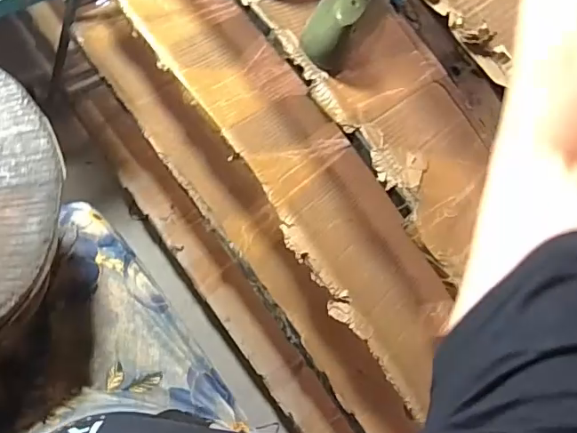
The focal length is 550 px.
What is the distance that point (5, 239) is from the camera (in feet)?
1.421

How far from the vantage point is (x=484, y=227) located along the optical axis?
1.150 ft

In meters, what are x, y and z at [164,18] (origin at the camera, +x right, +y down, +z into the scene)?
(-0.186, -0.315, 0.818)

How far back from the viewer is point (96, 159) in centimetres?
116.4

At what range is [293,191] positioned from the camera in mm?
809

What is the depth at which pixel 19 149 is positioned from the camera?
467 millimetres

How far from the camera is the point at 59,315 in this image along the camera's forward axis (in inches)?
24.08

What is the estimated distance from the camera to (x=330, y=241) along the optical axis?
814mm

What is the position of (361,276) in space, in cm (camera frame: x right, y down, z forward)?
(11.2, 8.9, 82.2)

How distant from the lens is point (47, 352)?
607 mm

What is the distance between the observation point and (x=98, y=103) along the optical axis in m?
1.117
